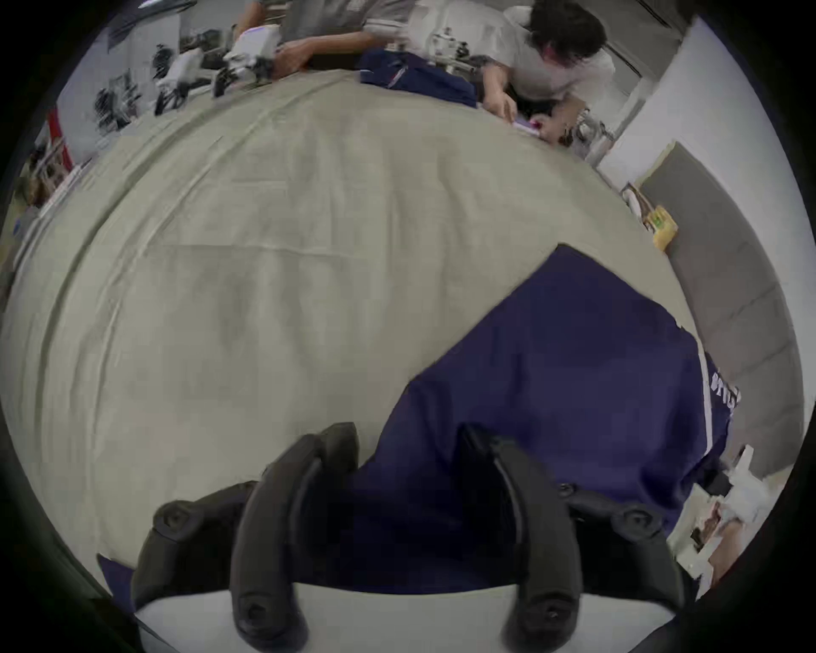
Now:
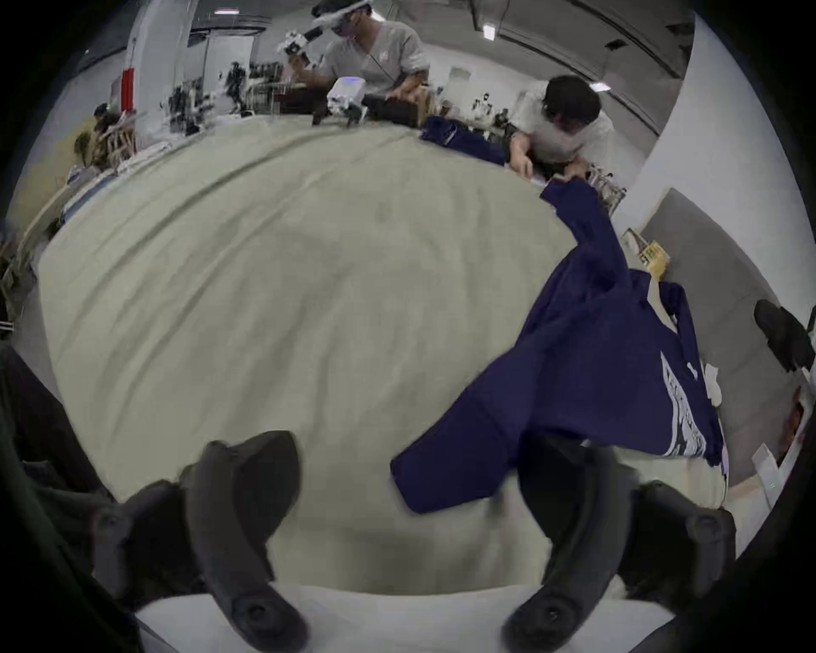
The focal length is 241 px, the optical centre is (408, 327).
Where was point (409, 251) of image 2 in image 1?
[262, 433]
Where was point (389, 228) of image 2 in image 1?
[228, 363]
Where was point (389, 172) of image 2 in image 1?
[264, 169]
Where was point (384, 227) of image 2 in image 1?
[219, 363]
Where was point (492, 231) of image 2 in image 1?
[445, 284]
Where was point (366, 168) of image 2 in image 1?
[231, 170]
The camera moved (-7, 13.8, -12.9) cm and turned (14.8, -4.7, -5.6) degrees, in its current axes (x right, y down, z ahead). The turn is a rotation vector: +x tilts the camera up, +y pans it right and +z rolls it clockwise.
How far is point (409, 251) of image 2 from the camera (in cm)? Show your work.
In image 1: (262, 433)
Lens distortion: too large to triangulate
Estimated depth ≈ 21.6 cm
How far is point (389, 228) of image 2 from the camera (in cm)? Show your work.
In image 1: (228, 363)
Lens distortion: too large to triangulate
Estimated depth ≈ 23.3 cm
